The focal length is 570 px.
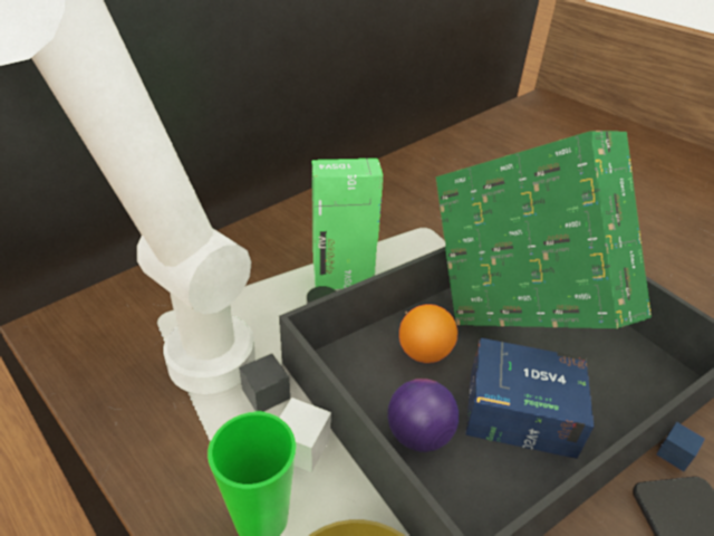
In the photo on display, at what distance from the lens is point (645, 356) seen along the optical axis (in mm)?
674

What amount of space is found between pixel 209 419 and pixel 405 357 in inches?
8.90

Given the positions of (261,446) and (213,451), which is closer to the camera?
(213,451)

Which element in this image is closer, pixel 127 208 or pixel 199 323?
pixel 127 208

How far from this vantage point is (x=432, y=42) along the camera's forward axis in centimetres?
107.0

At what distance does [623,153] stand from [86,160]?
617 mm

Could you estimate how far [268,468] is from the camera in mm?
500

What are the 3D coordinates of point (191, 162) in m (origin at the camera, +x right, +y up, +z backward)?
(-0.240, 0.153, -0.825)

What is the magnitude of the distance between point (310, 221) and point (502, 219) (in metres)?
0.35

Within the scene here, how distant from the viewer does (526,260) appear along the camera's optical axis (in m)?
0.59

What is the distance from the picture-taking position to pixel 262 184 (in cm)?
94.5

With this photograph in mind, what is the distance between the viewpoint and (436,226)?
0.87 meters

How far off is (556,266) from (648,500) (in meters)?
0.23

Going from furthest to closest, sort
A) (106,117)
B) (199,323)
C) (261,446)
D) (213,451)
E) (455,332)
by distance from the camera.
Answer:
1. (455,332)
2. (199,323)
3. (261,446)
4. (213,451)
5. (106,117)

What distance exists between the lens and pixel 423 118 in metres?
1.17

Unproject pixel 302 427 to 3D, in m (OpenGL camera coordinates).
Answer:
(-0.051, -0.149, -0.535)

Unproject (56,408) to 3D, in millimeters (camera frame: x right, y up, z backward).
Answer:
(-313, -146, -592)

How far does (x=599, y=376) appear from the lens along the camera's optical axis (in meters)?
0.65

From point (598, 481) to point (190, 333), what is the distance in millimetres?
413

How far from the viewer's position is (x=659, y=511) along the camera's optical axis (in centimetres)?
52.3

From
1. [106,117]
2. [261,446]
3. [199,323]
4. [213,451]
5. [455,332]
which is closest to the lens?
[106,117]

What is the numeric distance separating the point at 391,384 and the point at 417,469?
0.10 metres

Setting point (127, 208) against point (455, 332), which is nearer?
point (127, 208)
